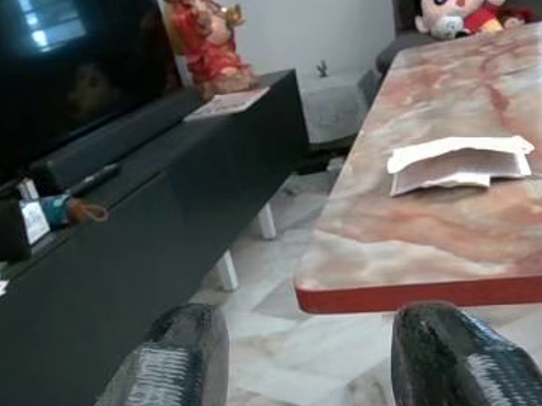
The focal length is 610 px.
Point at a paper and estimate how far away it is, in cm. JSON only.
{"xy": [447, 160], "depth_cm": 47.1}
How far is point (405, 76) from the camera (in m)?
0.890
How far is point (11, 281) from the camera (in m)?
0.980
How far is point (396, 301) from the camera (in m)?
0.367
